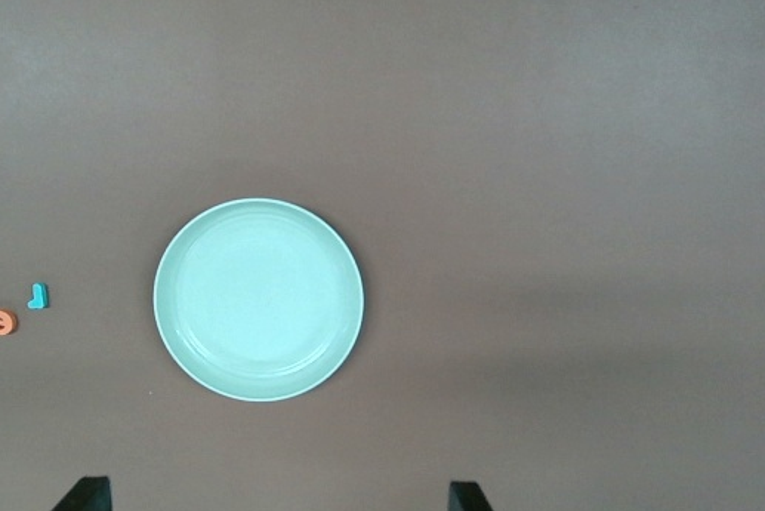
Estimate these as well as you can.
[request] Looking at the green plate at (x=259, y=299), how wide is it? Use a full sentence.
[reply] In reality, the green plate at (x=259, y=299) is 20.1 centimetres wide.
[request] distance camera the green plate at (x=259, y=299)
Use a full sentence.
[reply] The green plate at (x=259, y=299) sits 56.5 centimetres from the camera.
